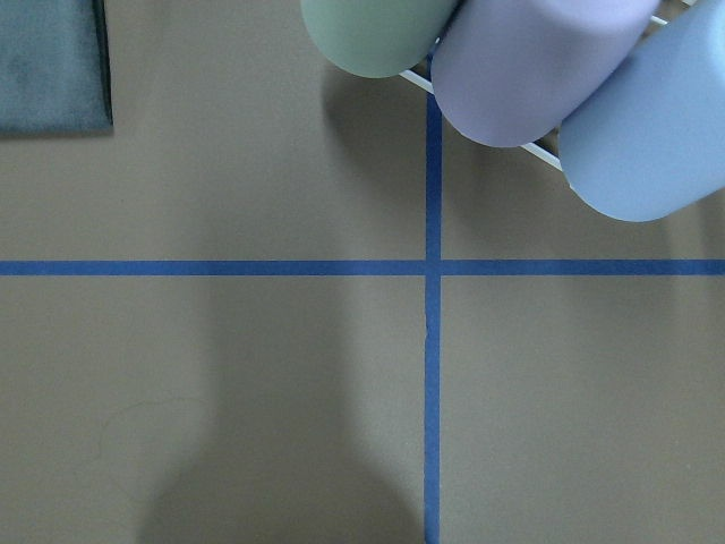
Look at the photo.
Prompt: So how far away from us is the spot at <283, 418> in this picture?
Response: 0.354 m

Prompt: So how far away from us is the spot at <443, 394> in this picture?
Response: 0.346 m

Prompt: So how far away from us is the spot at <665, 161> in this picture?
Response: 0.210 m

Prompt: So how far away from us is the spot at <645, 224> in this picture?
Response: 0.332 m

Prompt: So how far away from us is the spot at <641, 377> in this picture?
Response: 0.336 m

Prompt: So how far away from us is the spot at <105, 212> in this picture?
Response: 0.358 m

